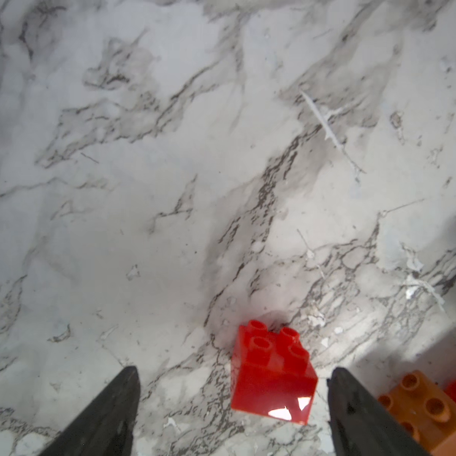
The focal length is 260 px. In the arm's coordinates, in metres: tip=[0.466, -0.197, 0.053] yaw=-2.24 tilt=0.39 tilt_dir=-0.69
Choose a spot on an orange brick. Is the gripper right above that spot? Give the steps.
Orange brick: at (434, 420)
Spot straight below the gripper: (231, 341)
Offset right in the picture ~ 0.090 m
Offset up in the picture ~ -0.028 m
Picture right, in the arm's axes = (cos(yaw), sin(yaw)) = (cos(-2.24), sin(-2.24)) = (-0.620, -0.784)
Picture up, in the arm's axes = (-sin(yaw), cos(yaw)) = (0.784, -0.620)
Move = offset right * picture right + offset up * picture up = 0.090 * (-0.620, -0.784) + (-0.028) * (0.784, -0.620) = (-0.078, -0.053) m
Target = tip + move = (0.466, -0.197) + (-0.078, -0.053) = (0.388, -0.250) m
Distance to move = sqrt((-0.078)**2 + (-0.053)**2) = 0.094 m
Lined up (within 0.02 m)? 0.094 >= 0.02, so no
